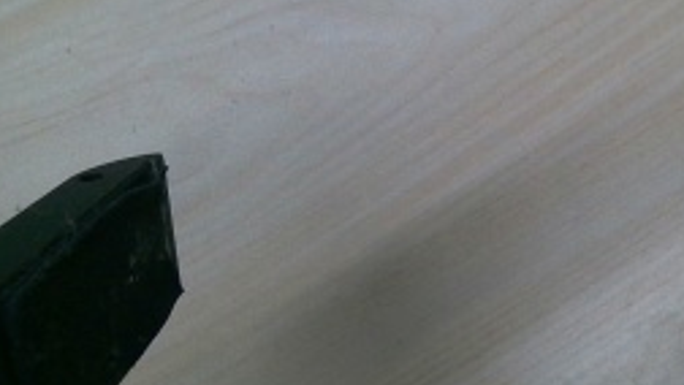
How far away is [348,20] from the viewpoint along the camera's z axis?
161 millimetres

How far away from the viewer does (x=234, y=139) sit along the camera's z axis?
15.8cm

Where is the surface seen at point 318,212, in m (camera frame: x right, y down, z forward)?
(-0.005, 0.005, 0.154)

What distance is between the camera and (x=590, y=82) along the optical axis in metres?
0.154

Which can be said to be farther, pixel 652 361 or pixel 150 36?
pixel 150 36

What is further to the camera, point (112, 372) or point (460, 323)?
point (460, 323)

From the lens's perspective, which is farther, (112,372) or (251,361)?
(251,361)

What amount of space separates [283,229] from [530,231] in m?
0.064

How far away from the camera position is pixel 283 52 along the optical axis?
0.161 m

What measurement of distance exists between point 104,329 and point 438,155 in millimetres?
96

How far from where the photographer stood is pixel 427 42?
159mm

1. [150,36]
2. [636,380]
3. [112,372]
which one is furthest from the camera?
[150,36]

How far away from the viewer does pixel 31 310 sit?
0.067 m

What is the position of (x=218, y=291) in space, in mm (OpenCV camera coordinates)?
(-30, 25, 153)

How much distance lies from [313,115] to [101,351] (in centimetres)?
9.1

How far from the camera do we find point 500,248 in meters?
0.150

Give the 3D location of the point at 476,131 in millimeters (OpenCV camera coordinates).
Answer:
(36, -16, 154)

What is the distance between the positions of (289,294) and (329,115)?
0.156 ft

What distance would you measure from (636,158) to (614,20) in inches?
1.57

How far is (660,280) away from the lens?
0.477 feet

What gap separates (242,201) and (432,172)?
0.050m

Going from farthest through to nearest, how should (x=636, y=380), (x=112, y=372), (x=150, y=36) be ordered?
(x=150, y=36) → (x=636, y=380) → (x=112, y=372)

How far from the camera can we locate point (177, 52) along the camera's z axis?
16.3cm
